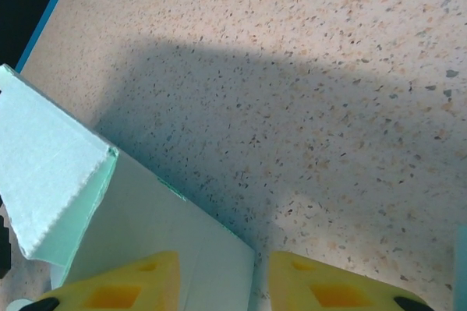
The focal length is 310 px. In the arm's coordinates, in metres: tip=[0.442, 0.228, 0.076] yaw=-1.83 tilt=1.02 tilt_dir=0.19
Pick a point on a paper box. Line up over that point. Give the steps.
Paper box: pixel (88, 210)
Going straight down, the gripper lands at: (303, 273)
Error right in the picture ≈ -0.025 m
Error up in the picture ≈ 0.015 m
Picture right, in the arm's axes = (cos(yaw), sin(yaw)) = (cos(-1.83), sin(-1.83)) = (-0.256, -0.967)
Picture up, in the arm's axes = (-sin(yaw), cos(yaw)) = (0.967, -0.256)
Move = error right · picture right + error up · picture up = -0.025 · (-0.256, -0.967) + 0.015 · (0.967, -0.256) = (0.021, 0.020) m
New position = tip + move = (0.442, 0.228) + (0.021, 0.020) = (0.463, 0.248) m
Distance to move = √(0.021² + 0.020²) = 0.029 m
Lined up before the move (within 0.02 m)? 0.029 ≥ 0.02, so no
